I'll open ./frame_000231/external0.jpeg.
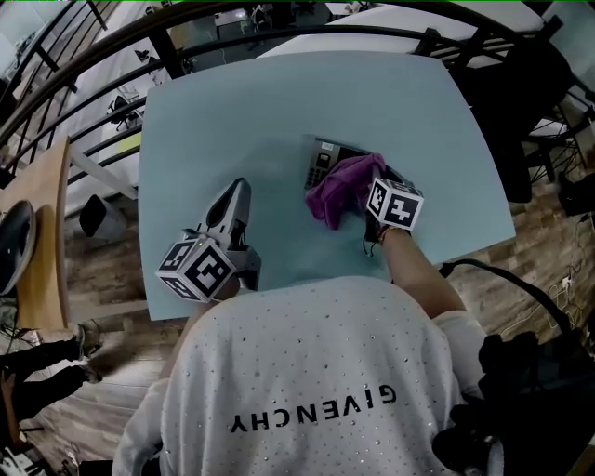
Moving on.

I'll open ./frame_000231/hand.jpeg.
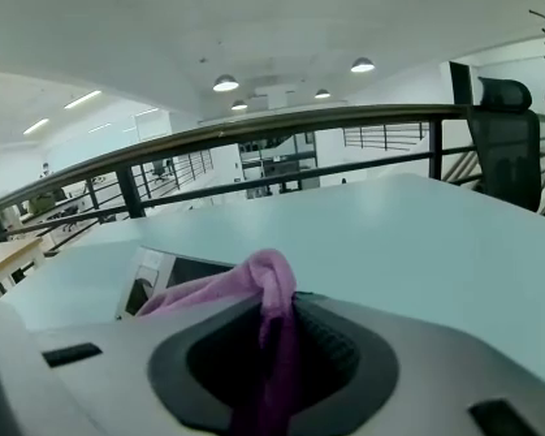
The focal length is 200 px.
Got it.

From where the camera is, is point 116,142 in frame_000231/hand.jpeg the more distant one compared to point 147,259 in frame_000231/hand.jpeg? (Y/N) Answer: Y
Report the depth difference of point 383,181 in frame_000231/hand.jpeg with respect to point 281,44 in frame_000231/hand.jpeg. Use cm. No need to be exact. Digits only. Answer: -254
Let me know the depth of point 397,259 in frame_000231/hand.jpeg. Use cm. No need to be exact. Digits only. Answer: 26
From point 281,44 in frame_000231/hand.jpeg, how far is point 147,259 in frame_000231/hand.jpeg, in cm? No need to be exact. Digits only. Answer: 468
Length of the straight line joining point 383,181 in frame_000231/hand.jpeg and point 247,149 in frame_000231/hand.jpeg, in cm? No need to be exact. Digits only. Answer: 680
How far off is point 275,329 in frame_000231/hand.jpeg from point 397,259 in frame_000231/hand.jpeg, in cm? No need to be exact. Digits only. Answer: 24
